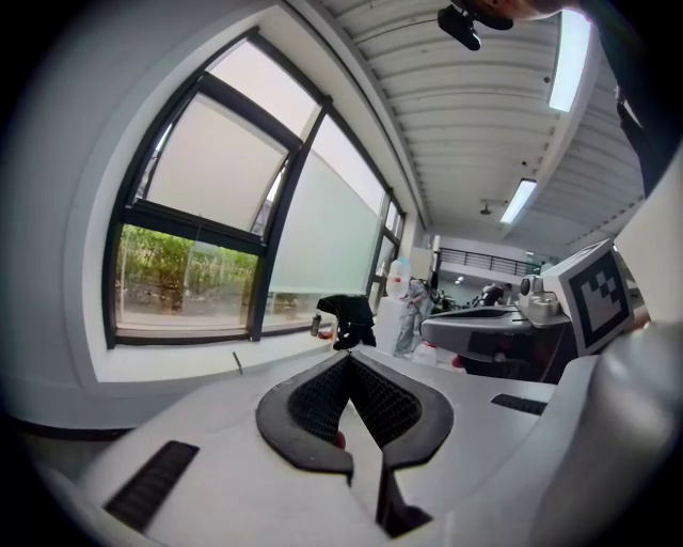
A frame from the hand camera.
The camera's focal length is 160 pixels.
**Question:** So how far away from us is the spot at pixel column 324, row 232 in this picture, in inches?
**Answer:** Depth: 60.7 inches.

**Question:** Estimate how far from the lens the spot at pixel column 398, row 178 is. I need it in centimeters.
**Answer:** Maybe 212.0 centimeters.

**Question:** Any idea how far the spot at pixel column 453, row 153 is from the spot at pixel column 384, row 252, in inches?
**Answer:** Estimated: 72.7 inches.

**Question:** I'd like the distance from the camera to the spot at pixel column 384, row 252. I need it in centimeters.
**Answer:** About 280.1 centimeters from the camera.

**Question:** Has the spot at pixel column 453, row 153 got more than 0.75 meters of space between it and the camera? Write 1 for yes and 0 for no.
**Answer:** 1

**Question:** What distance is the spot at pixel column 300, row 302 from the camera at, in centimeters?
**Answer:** About 149.1 centimeters.

